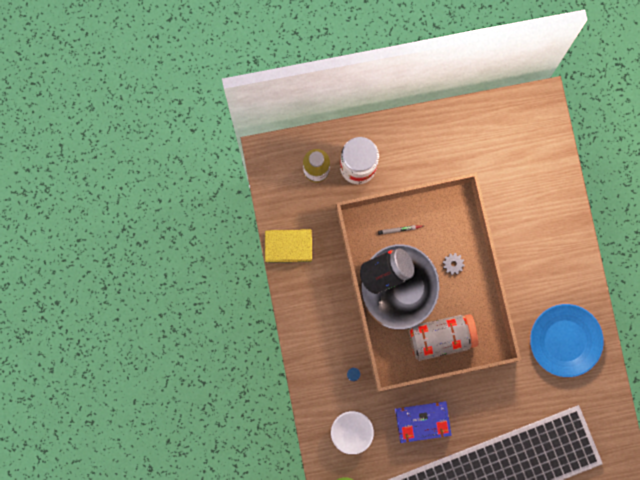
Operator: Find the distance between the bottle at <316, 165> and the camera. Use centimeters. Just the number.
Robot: 308
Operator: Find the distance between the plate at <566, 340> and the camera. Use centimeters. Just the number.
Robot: 315
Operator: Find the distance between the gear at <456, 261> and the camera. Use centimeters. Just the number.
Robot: 316
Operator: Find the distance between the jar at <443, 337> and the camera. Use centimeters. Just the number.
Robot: 308
